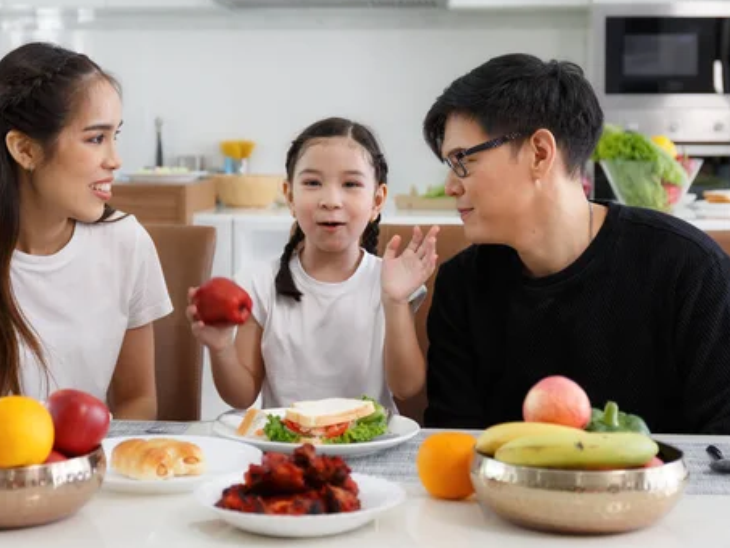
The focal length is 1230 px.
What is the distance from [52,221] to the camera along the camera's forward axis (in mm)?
2162

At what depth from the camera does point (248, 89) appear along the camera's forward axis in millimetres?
5364

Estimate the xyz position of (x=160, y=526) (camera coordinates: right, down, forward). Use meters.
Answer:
(-0.20, 0.25, 1.19)

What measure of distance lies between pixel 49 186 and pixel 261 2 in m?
3.11

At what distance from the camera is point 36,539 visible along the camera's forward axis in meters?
1.14

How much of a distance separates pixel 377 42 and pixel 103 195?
11.0ft

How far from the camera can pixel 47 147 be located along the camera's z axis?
2084 mm

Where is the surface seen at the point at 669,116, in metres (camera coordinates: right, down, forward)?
(1.21, -0.62, 4.90)

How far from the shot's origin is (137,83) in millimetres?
5374

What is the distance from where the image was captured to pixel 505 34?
5258 mm

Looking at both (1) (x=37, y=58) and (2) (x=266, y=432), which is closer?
(2) (x=266, y=432)

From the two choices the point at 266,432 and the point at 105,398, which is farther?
the point at 105,398

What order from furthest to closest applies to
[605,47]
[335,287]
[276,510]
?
[605,47]
[335,287]
[276,510]

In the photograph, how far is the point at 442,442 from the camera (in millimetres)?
1292

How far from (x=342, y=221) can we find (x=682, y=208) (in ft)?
7.79

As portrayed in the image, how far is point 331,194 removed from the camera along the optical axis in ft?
7.41

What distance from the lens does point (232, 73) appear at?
536 cm

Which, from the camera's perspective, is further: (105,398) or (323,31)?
(323,31)

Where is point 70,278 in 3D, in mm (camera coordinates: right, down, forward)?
(-523, 7, 2157)

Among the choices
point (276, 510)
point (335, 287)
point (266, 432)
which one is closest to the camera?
point (276, 510)

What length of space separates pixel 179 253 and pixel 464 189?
66 centimetres

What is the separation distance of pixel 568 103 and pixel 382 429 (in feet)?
2.15

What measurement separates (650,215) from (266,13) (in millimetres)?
3614
